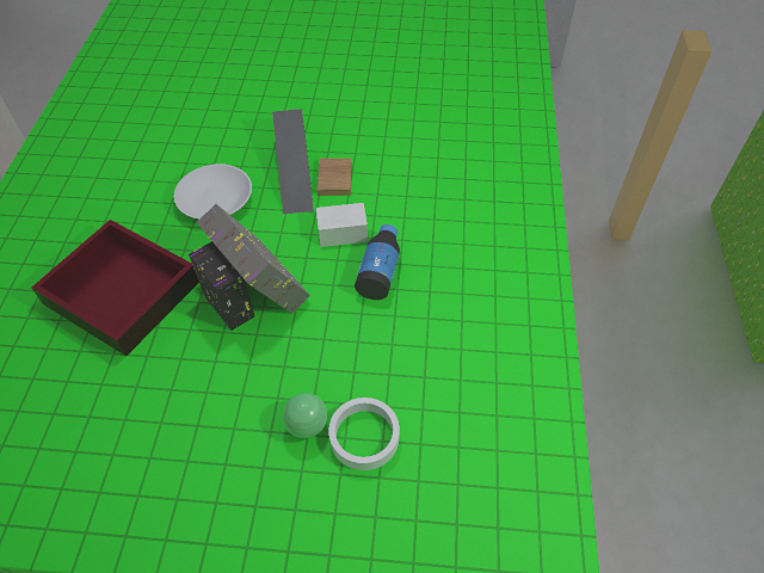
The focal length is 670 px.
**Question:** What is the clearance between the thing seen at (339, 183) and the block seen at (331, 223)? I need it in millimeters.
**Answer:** 60

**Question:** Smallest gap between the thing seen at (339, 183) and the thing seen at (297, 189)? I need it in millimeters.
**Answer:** 9

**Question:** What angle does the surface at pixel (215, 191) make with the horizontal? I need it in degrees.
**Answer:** 1

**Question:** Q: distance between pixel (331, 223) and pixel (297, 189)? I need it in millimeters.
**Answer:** 124

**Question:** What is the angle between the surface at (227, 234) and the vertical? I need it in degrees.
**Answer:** 66

